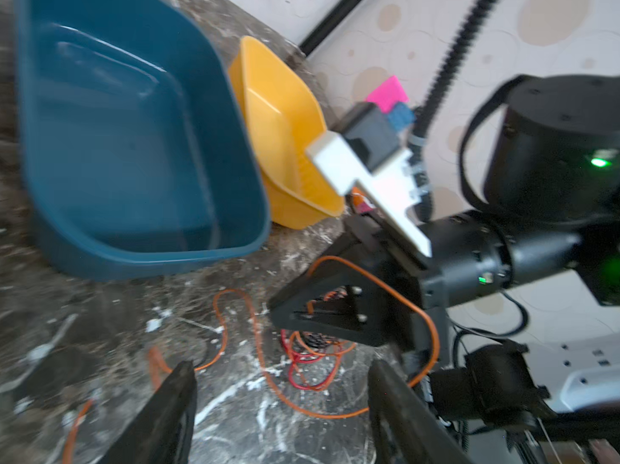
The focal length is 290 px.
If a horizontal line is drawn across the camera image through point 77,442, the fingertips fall above it.
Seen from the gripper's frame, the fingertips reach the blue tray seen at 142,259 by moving 7.2 centimeters to the left, 0.1 centimeters up and 6.3 centimeters forward.
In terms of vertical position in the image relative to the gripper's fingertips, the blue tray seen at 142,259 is further up.
